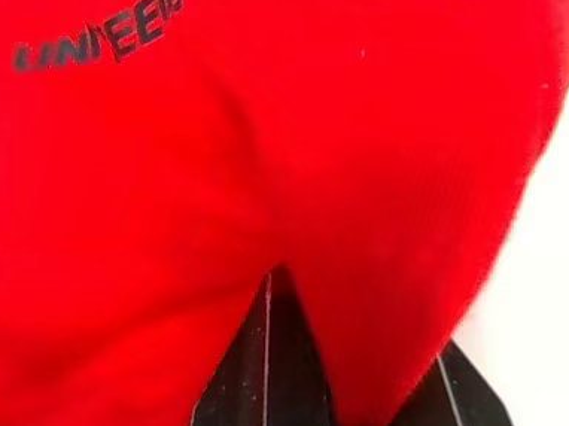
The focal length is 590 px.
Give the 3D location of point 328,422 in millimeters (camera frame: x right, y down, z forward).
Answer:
(5, 22, 62)

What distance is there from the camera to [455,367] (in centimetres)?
6.6

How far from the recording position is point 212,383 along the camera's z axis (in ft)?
0.224

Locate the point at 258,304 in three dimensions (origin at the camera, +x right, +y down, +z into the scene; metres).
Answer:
(-0.003, 0.011, 0.070)

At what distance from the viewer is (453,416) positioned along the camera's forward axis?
6.3 cm

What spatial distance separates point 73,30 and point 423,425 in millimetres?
95

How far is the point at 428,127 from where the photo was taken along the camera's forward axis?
61 millimetres

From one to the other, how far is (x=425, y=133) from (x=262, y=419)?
35 mm

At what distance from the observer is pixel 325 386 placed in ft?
0.215

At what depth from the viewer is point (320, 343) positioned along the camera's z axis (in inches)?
2.69

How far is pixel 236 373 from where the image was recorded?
67mm

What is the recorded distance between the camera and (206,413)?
0.065 m

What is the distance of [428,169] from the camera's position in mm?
61

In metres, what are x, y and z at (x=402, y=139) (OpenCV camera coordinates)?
(0.013, -0.008, 0.063)
